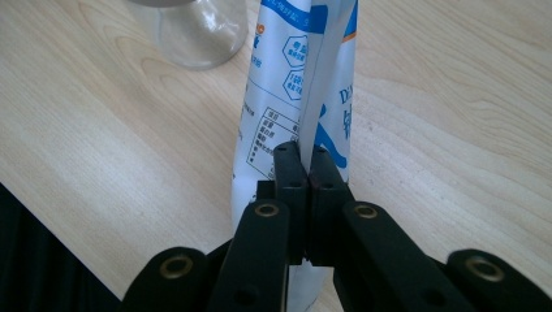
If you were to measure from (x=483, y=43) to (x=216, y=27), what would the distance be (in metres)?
0.216

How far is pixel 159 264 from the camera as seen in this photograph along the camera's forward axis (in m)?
0.056

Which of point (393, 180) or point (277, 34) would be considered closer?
point (277, 34)

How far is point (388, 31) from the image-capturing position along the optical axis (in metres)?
0.233

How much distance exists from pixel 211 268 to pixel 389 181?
18.3cm

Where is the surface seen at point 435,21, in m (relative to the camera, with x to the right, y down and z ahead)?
(0.134, -0.113, 0.235)

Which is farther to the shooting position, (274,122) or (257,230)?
(274,122)

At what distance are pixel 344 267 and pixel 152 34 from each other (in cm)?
18.8

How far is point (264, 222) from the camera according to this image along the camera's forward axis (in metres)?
0.067

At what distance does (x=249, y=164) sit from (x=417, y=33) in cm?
19.6

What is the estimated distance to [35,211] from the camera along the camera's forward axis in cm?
20.6

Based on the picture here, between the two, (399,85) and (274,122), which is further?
(399,85)

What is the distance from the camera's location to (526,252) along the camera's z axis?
20.6 centimetres

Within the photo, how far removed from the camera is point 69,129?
0.216 meters

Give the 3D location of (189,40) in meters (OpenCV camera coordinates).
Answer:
(-0.057, -0.077, 0.188)

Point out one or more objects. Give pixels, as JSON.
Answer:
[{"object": "pouch", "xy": [296, 111]}]

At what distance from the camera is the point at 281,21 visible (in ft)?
0.312

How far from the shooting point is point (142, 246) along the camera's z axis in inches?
7.97
